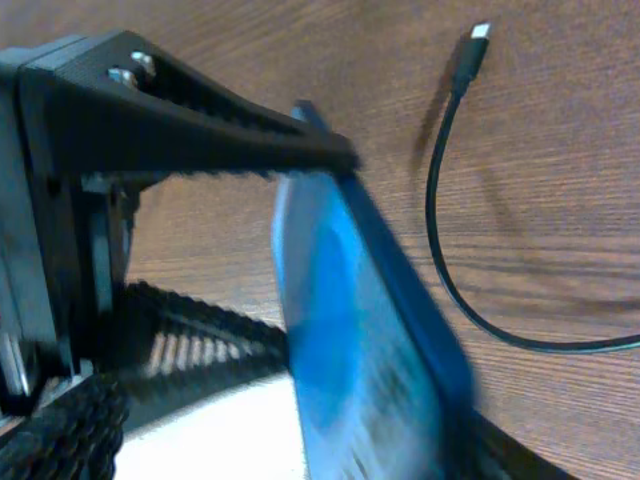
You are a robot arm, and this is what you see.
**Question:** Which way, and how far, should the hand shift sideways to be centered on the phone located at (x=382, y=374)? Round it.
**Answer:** right: 0.02 m

